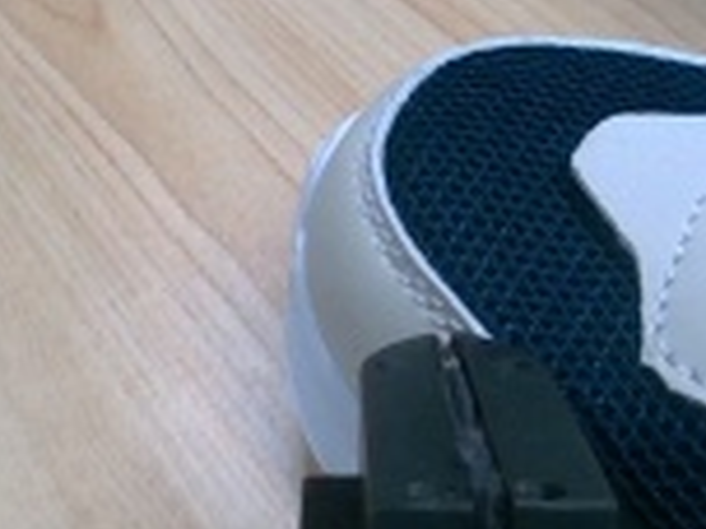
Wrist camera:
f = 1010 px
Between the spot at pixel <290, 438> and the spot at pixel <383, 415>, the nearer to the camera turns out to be the spot at pixel <383, 415>.
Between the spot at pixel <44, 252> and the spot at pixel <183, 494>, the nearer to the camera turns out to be the spot at pixel <183, 494>.
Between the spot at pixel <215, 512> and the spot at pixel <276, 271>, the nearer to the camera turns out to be the spot at pixel <215, 512>.
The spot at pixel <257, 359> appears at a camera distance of 157 mm.
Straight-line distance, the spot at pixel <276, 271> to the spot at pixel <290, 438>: 32 mm.
